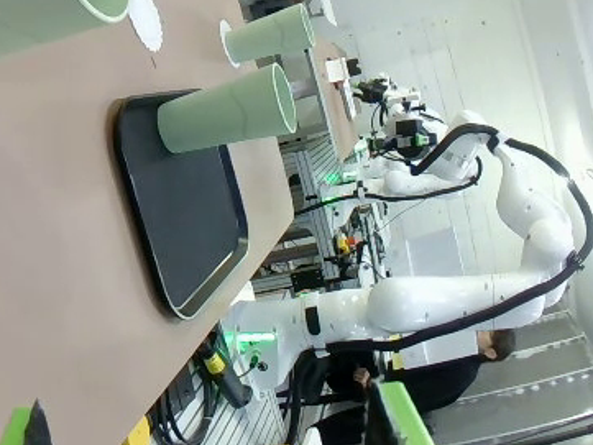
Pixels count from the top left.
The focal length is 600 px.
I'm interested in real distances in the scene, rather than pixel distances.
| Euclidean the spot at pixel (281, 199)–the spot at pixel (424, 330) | 39 centimeters |
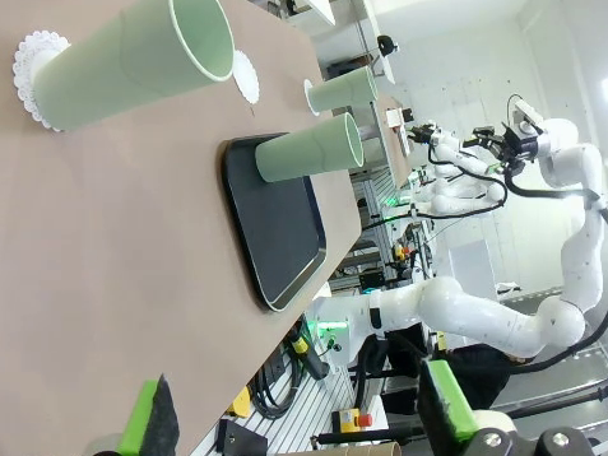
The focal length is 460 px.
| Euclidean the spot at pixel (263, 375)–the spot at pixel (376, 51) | 377 centimeters |
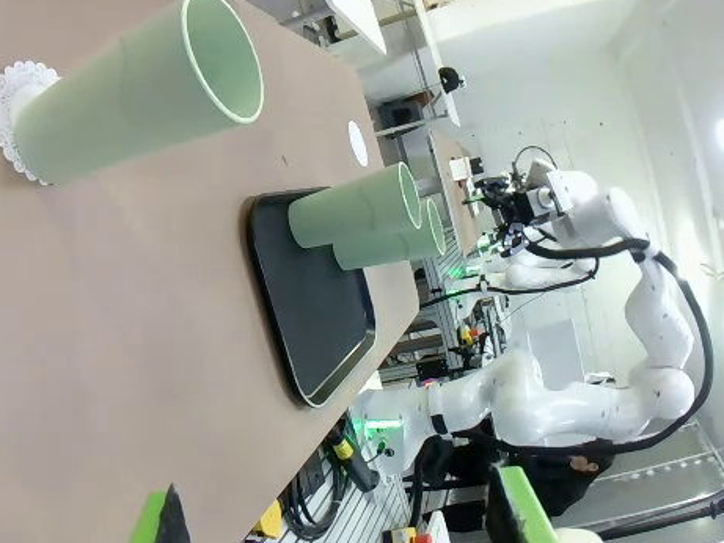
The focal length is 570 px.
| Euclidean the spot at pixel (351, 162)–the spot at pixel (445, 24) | 349 centimeters |
